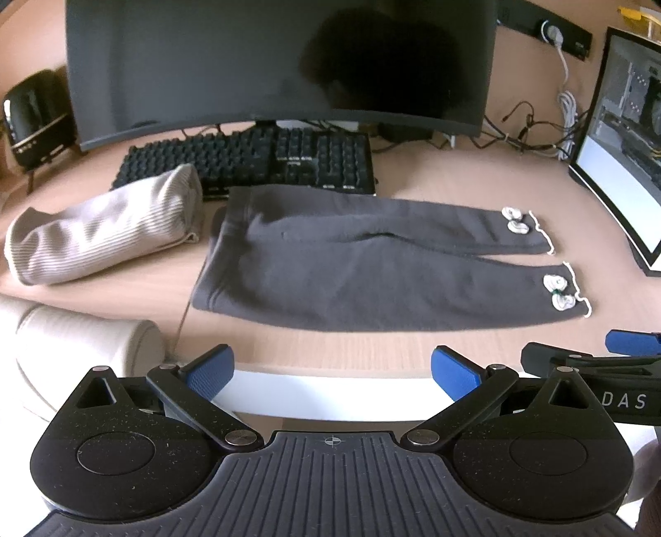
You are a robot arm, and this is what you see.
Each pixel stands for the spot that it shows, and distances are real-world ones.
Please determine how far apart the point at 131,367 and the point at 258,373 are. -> approx. 110 mm
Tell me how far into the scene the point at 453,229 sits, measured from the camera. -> approx. 369 mm
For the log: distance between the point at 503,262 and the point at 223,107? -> approx. 449 mm
